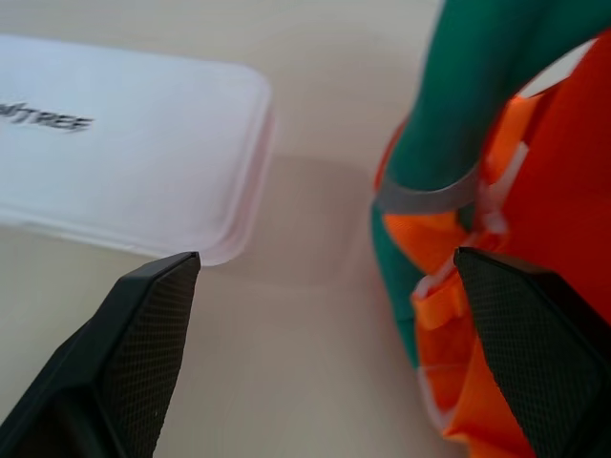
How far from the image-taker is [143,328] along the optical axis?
0.215 ft

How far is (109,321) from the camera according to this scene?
62 millimetres

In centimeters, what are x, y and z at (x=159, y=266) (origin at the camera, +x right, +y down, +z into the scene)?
(-3.1, 0.9, 8.2)

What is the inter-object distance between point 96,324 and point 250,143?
0.400 ft

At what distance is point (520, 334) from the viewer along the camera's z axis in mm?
73

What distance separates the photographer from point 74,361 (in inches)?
2.21

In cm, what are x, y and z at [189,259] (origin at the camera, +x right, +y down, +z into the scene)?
(-2.8, 0.8, 9.2)

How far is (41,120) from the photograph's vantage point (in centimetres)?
16.8

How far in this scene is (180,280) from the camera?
3.35 inches

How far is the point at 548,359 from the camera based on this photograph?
0.214ft

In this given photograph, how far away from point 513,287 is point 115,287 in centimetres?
8.0

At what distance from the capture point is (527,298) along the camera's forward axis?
0.07 meters

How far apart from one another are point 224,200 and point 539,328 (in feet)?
0.40

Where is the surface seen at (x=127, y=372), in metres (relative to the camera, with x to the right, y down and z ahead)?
(-0.029, 0.024, 0.060)

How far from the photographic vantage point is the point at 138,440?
64 mm

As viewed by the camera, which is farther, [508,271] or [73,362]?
[508,271]

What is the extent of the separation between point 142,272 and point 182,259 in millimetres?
13

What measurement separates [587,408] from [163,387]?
7.5cm
